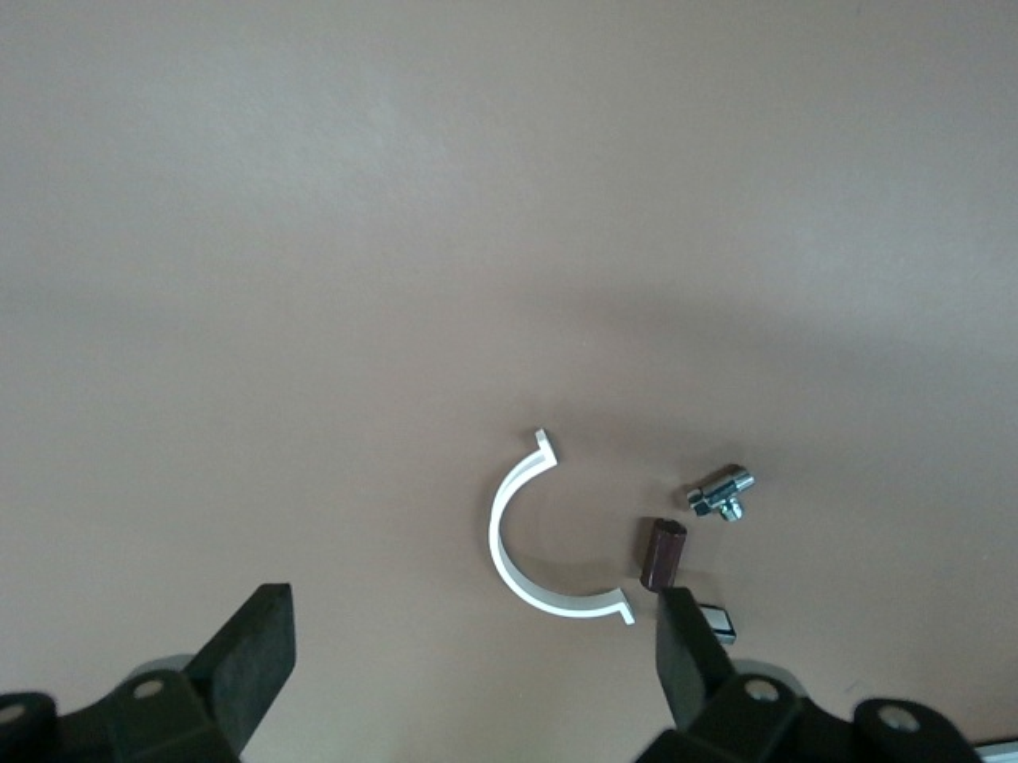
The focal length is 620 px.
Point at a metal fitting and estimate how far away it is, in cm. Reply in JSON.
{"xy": [719, 493], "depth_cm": 53.8}
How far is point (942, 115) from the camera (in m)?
0.47
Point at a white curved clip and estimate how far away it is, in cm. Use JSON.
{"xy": [598, 604], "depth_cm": 57.0}
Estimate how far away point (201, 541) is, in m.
0.57
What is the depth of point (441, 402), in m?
0.54
